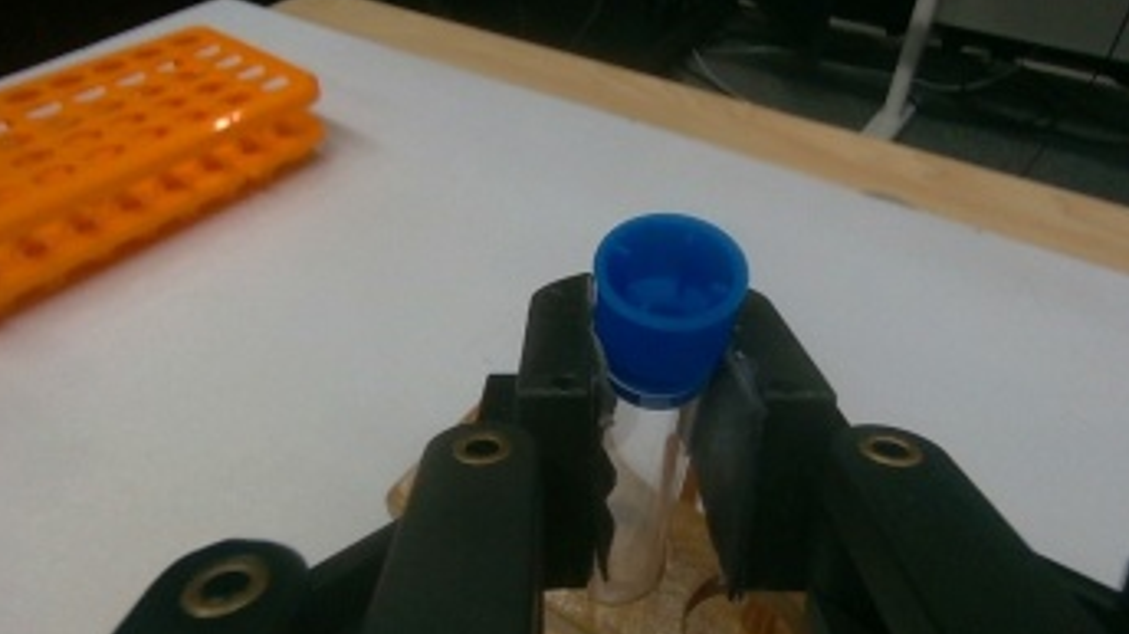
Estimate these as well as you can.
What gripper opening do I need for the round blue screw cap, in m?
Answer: 0.015
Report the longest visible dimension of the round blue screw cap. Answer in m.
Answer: 0.023
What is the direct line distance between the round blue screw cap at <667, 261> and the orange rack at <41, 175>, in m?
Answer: 0.345
